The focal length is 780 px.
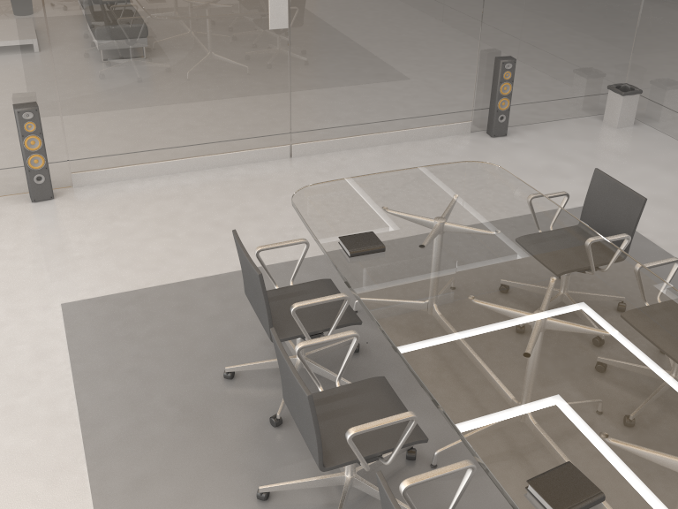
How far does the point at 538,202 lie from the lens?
420 centimetres

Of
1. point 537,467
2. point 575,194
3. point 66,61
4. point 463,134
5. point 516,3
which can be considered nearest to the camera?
point 537,467

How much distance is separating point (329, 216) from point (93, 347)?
145cm

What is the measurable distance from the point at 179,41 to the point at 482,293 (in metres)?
3.34

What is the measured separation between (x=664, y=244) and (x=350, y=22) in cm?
287

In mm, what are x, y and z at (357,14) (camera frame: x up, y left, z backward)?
(1880, -142, -6066)

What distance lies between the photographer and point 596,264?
3652 millimetres

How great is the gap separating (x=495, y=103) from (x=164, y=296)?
3.56m

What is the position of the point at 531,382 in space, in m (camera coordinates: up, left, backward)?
(-0.47, -0.72, -2.91)

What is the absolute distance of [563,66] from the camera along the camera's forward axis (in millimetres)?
7065

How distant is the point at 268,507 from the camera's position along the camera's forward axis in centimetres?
332

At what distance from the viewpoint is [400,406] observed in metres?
3.24

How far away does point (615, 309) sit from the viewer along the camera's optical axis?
3332 millimetres

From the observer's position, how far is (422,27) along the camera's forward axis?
633 cm

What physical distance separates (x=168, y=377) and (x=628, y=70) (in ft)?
18.0

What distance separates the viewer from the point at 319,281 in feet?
13.2

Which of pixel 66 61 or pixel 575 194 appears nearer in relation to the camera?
pixel 66 61

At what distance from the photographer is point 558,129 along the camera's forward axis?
23.4 feet

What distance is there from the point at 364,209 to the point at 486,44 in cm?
321

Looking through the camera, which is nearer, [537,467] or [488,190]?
[537,467]

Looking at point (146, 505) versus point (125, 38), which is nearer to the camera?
point (146, 505)

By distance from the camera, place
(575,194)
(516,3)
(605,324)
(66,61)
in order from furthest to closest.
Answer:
1. (516,3)
2. (575,194)
3. (66,61)
4. (605,324)

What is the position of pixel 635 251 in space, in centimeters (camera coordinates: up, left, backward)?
(2, -199, -521)
